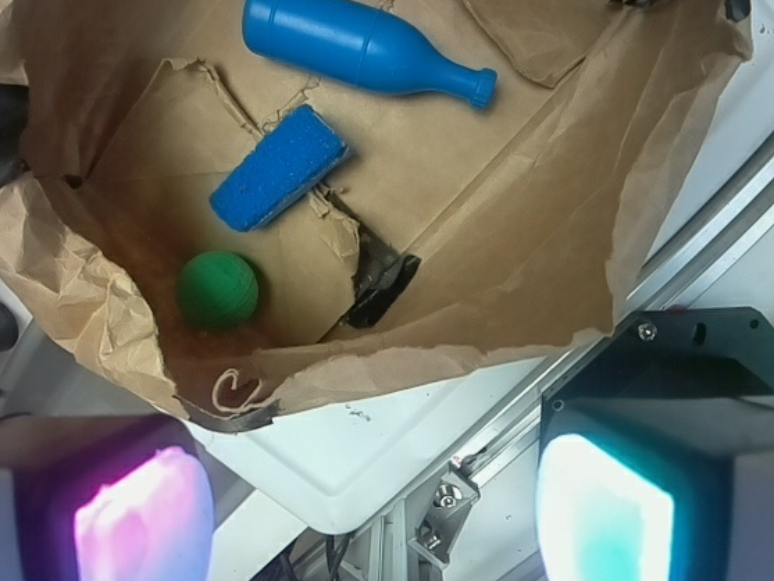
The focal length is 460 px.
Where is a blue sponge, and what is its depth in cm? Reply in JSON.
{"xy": [288, 163], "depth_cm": 19.8}
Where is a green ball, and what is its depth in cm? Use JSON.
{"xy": [217, 289], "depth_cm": 21.5}
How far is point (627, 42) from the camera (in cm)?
18.6
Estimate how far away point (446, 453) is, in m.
0.264
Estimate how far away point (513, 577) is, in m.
0.314
